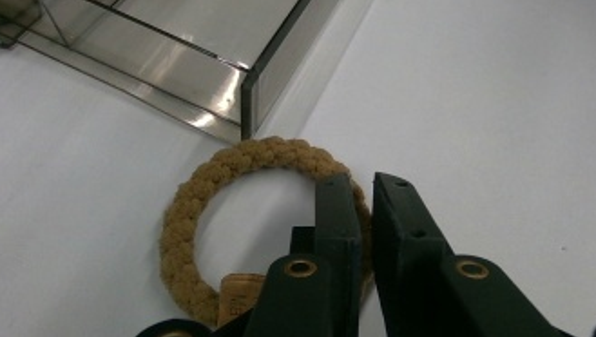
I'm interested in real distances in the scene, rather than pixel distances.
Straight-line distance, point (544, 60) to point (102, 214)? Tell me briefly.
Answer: Between point (544, 60) and point (102, 214), the distance is 6.5in.
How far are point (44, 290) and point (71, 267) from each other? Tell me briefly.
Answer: The estimated distance from point (71, 267) to point (44, 290) is 0.3in.
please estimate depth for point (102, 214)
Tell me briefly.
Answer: The z-distance from the camera to point (102, 214) is 4.3in.
